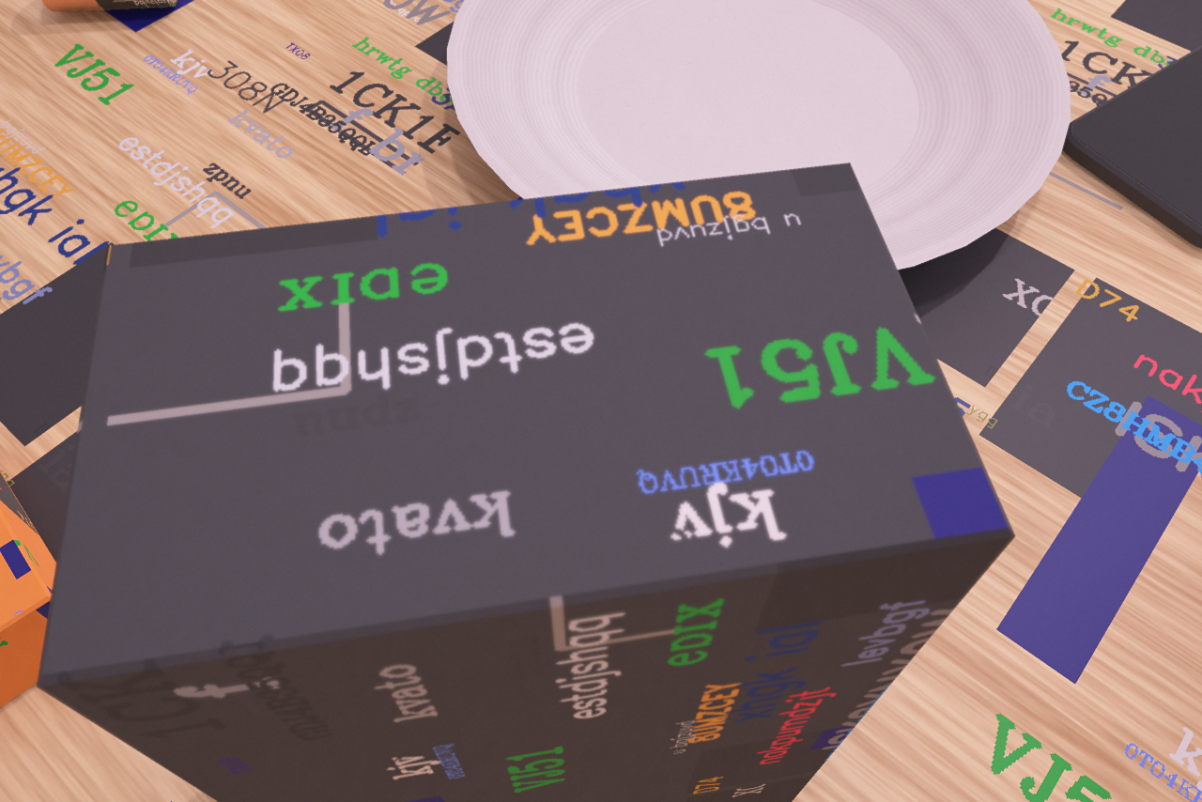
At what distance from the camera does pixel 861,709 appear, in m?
0.156

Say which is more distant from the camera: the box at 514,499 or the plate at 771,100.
plate

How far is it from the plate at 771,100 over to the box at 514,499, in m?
0.313

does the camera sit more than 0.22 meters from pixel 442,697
no

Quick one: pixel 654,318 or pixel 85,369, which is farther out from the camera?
pixel 85,369

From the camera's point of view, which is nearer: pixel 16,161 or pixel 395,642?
pixel 395,642

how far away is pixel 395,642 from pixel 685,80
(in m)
0.329

